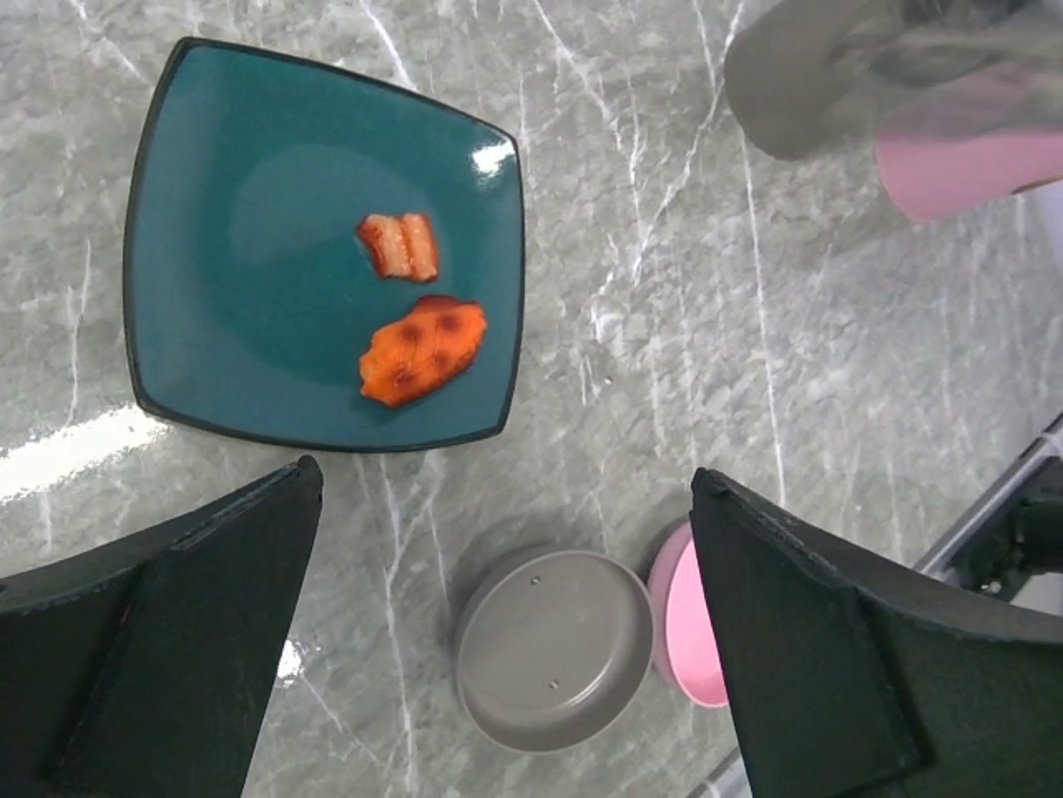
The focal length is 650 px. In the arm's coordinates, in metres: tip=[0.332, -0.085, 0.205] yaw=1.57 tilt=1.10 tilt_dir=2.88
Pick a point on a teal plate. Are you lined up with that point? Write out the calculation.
Teal plate: pixel (256, 298)
Spot straight below the gripper: (340, 489)
Offset right in the picture ≈ -0.046 m
Offset up in the picture ≈ 0.086 m
Picture right, in the arm's axes = (cos(yaw), sin(yaw)) = (cos(1.57), sin(1.57)) = (0.001, 1.000)
Picture up, in the arm's axes = (-sin(yaw), cos(yaw)) = (-1.000, 0.001)
Move = offset right × picture right + offset up × picture up = -0.046 × (0.001, 1.000) + 0.086 × (-1.000, 0.001) = (-0.086, -0.046) m
Target = tip + move = (0.332, -0.085) + (-0.086, -0.046) = (0.246, -0.131) m
Distance to move = √((-0.086)² + (-0.046)²) = 0.098 m
Lined up (within 0.02 m)? 0.098 ≥ 0.02, so no
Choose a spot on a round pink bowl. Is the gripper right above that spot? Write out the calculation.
Round pink bowl: pixel (695, 649)
Spot straight below the gripper: (340, 489)
Offset right in the picture ≈ 0.220 m
Offset up in the picture ≈ -0.094 m
Picture right, in the arm's axes = (cos(yaw), sin(yaw)) = (cos(1.57), sin(1.57)) = (0.001, 1.000)
Picture up, in the arm's axes = (-sin(yaw), cos(yaw)) = (-1.000, 0.001)
Move = offset right × picture right + offset up × picture up = 0.220 × (0.001, 1.000) + (-0.094) × (-1.000, 0.001) = (0.094, 0.220) m
Target = tip + move = (0.332, -0.085) + (0.094, 0.220) = (0.426, 0.135) m
Distance to move = √(0.094² + 0.220²) = 0.239 m
Lined up (within 0.02 m)? 0.239 ≥ 0.02, so no
